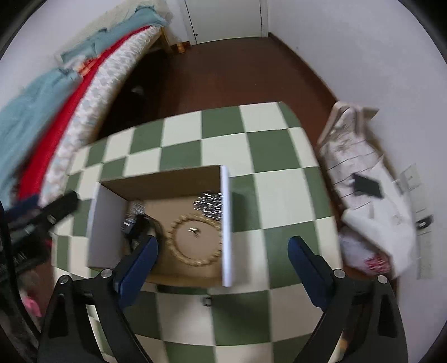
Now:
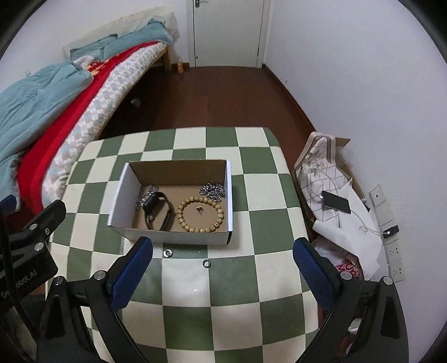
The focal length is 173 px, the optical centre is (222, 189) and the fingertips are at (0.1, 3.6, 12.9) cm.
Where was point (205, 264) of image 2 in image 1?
[206, 302]
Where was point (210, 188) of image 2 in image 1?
[207, 201]
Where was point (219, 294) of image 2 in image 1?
[225, 336]
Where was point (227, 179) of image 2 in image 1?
[223, 192]
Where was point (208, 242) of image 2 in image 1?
[206, 284]
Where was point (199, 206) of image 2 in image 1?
[194, 227]
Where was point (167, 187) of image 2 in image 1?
[156, 202]
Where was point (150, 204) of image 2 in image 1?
[133, 232]
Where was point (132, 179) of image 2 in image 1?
[109, 200]
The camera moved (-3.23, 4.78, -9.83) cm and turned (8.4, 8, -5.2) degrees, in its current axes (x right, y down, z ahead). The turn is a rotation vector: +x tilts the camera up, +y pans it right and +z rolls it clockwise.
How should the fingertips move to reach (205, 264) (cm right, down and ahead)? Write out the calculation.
Same point in image 1: (206, 302)
Lens distortion: too large to triangulate
Depth by eye ≈ 25.9 cm
Right of the camera ≈ -2.8 cm
Down from the camera ≈ 12.1 cm
From the fingertips = (right, down, depth) - fingertips = (-2.8, 12.1, 25.9) - (0.1, 3.6, 12.9) = (-2.9, 8.5, 13.0) cm
Between the fingers? no
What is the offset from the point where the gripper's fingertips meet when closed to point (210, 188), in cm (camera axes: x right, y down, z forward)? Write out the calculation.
Same point in image 1: (207, 201)
Lens distortion: small
With the camera's turn undone = (207, 201) rotated by (-8.4, -8, 5.2) degrees = (179, 225)
Disparity in y = 225 - 188 = 37 px
Pixels from centre = 225 - 189 = 36 px
Depth = (focal length * move down - pixels from centre * move ahead) / disparity = (173 * 4.78 - 36 * (-9.83)) / 37 = (826.94 - (-353.88)) / 37 = 1180.82 / 37 = 31.9 cm
Right of the camera = (x - centre x) * depth / focal length = (210 - 222) * 31.9 / 173 = -2.2 cm
Down from the camera = (y - centre y) * depth / focal length = (188 - 189) * 31.9 / 173 = -0.2 cm
From the fingertips = (right, down, depth) - fingertips = (-2.2, -0.2, 31.9) - (0.1, 3.6, 12.9) = (-2.3, -3.8, 19.0) cm
Between the fingers? no
